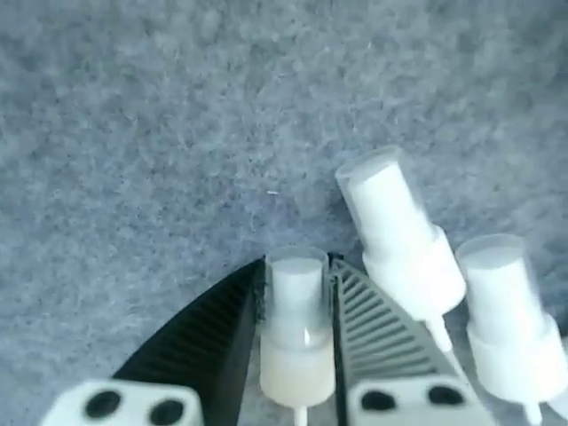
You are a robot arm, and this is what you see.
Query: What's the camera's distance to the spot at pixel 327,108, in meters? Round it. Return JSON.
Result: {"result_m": 0.10}
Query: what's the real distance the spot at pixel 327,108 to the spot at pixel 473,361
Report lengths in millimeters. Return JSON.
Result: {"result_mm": 92}
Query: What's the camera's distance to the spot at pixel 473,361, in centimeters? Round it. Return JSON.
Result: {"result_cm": 13}
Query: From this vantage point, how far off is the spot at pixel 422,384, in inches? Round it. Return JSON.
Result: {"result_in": 3}
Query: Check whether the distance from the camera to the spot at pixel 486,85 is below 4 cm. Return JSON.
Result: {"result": false}
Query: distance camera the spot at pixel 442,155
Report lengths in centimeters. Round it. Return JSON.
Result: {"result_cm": 11}
